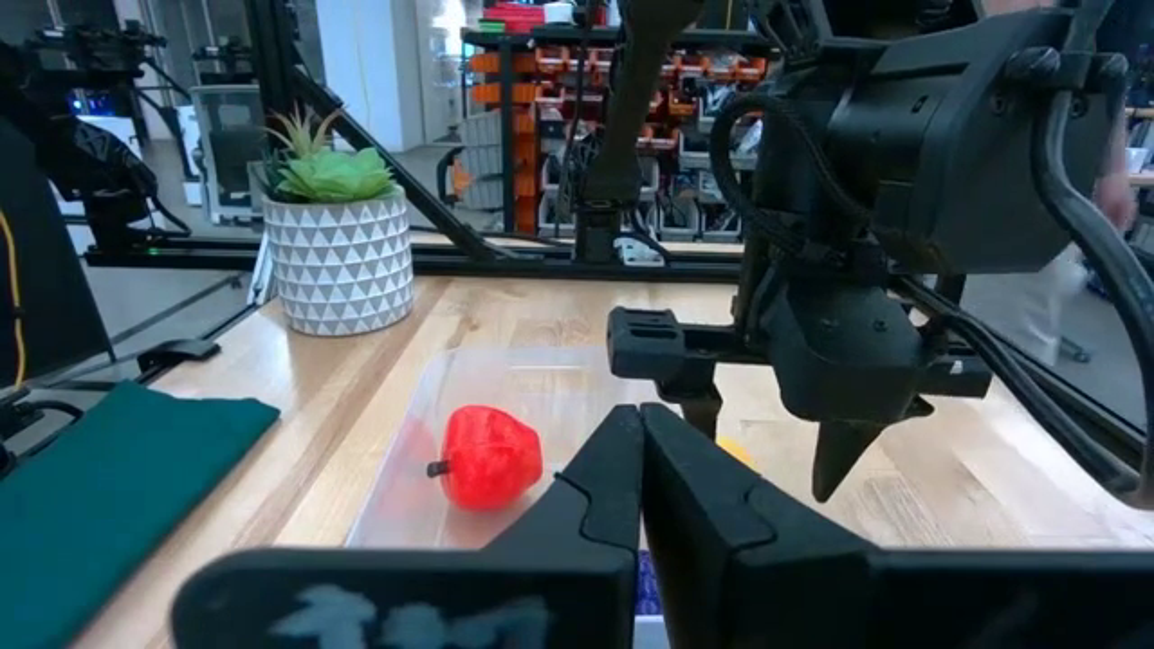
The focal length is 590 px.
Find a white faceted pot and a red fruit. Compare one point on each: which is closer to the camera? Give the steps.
White faceted pot: pixel (338, 244), depth ≈ 52.8 cm
Red fruit: pixel (487, 467), depth ≈ 33.1 cm
Comparison: 33.1 < 52.8
Closer to the camera: red fruit
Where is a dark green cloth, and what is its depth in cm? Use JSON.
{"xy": [101, 494], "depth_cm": 33.0}
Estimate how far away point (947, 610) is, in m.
0.035
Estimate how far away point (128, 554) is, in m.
0.296
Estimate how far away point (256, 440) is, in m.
0.403
